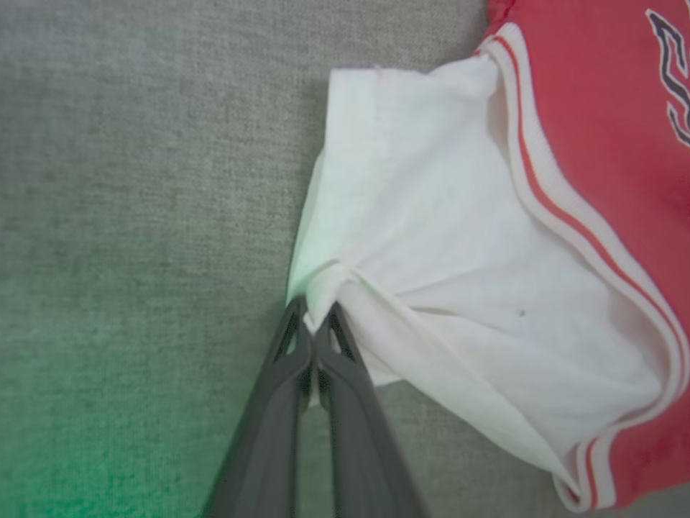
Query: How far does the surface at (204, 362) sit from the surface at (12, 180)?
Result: 6.5 centimeters.
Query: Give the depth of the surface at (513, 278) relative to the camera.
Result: 12.6 centimeters.
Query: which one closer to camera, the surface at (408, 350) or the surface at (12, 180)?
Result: The surface at (12, 180).
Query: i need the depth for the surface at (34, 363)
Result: 7.8 centimeters.
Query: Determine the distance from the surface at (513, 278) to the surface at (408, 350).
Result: 4.8 centimeters.
